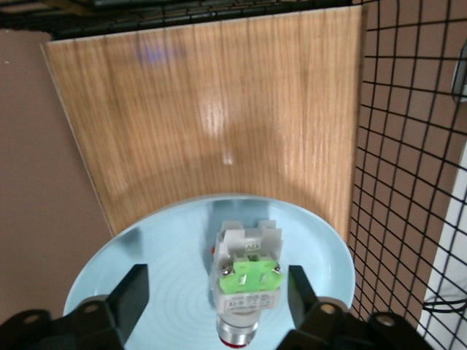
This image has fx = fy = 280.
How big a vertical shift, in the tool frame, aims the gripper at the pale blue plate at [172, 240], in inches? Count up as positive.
1.0
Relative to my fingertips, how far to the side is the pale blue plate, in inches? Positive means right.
-1.1
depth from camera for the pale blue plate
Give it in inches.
6.6
